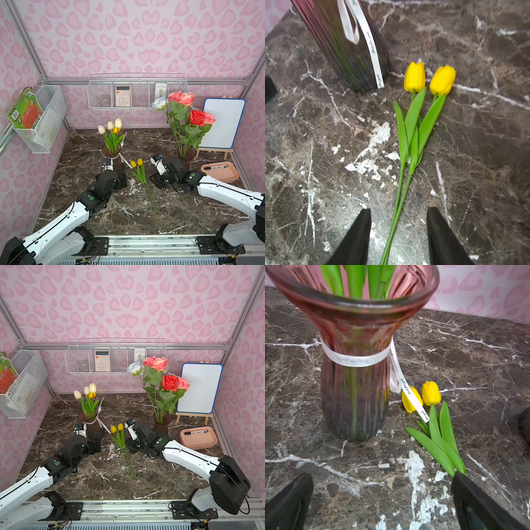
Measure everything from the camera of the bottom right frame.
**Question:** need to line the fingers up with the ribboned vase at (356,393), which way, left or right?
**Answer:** left

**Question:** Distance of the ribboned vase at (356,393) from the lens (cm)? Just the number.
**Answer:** 14.5

